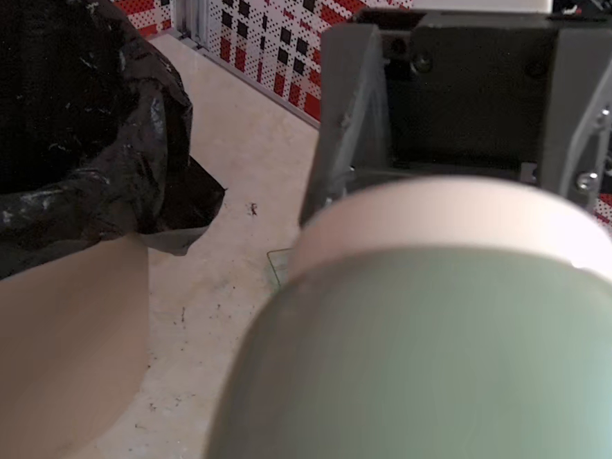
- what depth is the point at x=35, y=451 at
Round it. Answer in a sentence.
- I'd estimate 41cm.
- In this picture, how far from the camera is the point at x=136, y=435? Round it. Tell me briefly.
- Somewhere near 46cm.
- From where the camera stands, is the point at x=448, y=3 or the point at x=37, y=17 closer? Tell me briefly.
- The point at x=448, y=3, it seems.
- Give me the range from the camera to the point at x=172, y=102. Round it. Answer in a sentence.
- I'd estimate 33cm.
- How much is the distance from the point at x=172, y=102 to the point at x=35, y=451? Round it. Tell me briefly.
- roughly 27cm
